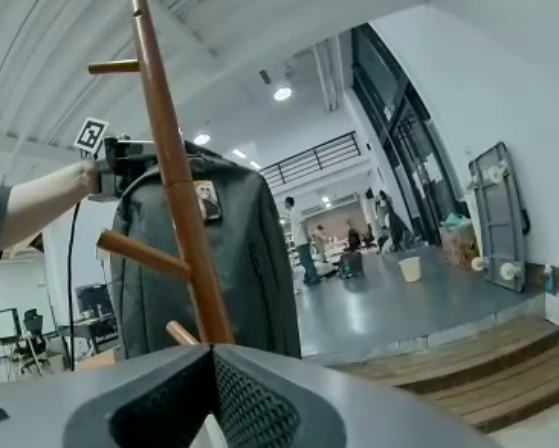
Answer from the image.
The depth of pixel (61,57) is 3 ft.
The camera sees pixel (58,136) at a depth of 6 ft.
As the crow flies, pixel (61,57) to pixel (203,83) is 4 ft.
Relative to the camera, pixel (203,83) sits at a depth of 6 ft.
